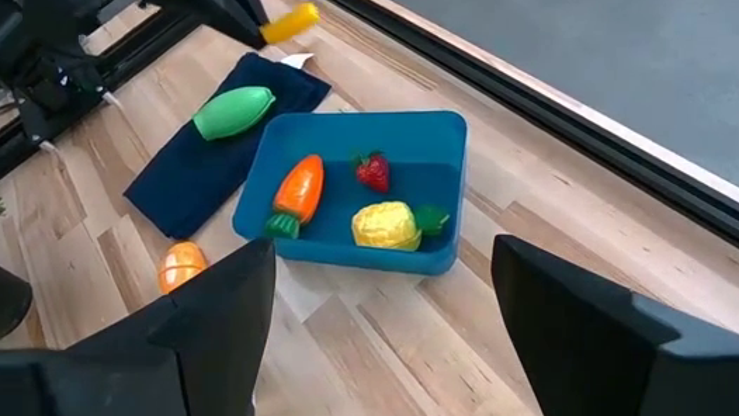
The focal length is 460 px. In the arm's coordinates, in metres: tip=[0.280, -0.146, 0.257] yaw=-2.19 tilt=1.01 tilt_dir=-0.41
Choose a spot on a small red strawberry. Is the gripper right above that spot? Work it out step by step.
Small red strawberry: at (373, 170)
Where the gripper would land: (480, 414)
Offset right in the picture ~ -0.060 m
Offset up in the picture ~ 0.195 m
Picture right, in the arm's axes = (cos(yaw), sin(yaw)) = (cos(-2.19), sin(-2.19)) = (-0.580, -0.814)
Picture up, in the arm's axes = (-sin(yaw), cos(yaw)) = (0.814, -0.580)
Move = offset right * picture right + offset up * picture up = -0.060 * (-0.580, -0.814) + 0.195 * (0.814, -0.580) = (0.194, -0.064) m
Target = tip + move = (0.280, -0.146) + (0.194, -0.064) = (0.474, -0.210) m
Distance to move = sqrt(0.194**2 + (-0.064)**2) = 0.204 m
Lined up (within 0.02 m)? 0.204 >= 0.02, so no
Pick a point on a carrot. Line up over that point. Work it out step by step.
Carrot: at (298, 196)
Where the gripper would land: (480, 414)
Offset right in the picture ~ -0.129 m
Offset up in the picture ~ 0.178 m
Picture right, in the arm's axes = (cos(yaw), sin(yaw)) = (cos(-2.19), sin(-2.19)) = (-0.580, -0.814)
Picture up, in the arm's axes = (-sin(yaw), cos(yaw)) = (0.814, -0.580)
Move = offset right * picture right + offset up * picture up = -0.129 * (-0.580, -0.814) + 0.178 * (0.814, -0.580) = (0.220, 0.002) m
Target = tip + move = (0.280, -0.146) + (0.220, 0.002) = (0.500, -0.144) m
Distance to move = sqrt(0.220**2 + 0.002**2) = 0.220 m
Lined up before the move (within 0.02 m)? 0.220 >= 0.02, so no
